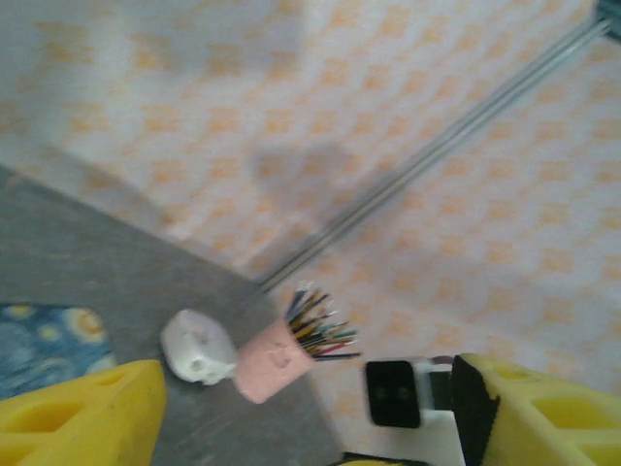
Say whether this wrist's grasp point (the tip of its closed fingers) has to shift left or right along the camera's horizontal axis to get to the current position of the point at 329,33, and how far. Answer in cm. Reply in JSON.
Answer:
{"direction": "right", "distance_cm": 3.5}

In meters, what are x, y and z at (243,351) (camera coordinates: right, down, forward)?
(-0.096, 0.180, 0.583)

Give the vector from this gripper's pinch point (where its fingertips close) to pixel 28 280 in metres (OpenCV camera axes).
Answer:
(-0.283, 0.012, 0.291)

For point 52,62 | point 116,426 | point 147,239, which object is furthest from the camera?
point 147,239

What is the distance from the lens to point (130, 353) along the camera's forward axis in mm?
433

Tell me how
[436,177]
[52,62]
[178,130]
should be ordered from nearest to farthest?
[52,62] < [178,130] < [436,177]

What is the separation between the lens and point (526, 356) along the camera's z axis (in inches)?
26.26

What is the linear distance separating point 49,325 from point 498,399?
0.310 m

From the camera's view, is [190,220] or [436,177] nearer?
[190,220]

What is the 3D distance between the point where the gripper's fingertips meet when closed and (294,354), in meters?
0.473

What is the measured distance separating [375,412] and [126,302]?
0.363 m

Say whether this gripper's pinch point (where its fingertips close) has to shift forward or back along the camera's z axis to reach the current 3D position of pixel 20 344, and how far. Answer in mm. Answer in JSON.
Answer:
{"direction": "forward", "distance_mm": 159}

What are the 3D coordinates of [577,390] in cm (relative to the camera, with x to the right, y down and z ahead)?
(5.0, 2.9, 7.0)

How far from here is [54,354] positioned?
0.268m

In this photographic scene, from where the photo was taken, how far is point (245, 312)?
0.762 meters

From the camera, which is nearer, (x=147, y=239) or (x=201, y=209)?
(x=147, y=239)

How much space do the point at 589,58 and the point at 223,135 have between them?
2.587 feet

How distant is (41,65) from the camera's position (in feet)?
1.430

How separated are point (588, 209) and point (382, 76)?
0.457 meters

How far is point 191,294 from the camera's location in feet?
2.068

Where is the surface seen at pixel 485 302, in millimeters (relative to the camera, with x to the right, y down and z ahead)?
(346, 132, 731)

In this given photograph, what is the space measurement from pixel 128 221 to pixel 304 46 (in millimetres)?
400

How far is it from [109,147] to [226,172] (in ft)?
0.637

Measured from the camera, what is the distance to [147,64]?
1.602ft

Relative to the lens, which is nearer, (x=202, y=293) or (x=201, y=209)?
(x=202, y=293)

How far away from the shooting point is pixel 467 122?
861 mm

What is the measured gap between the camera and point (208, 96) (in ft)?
1.830
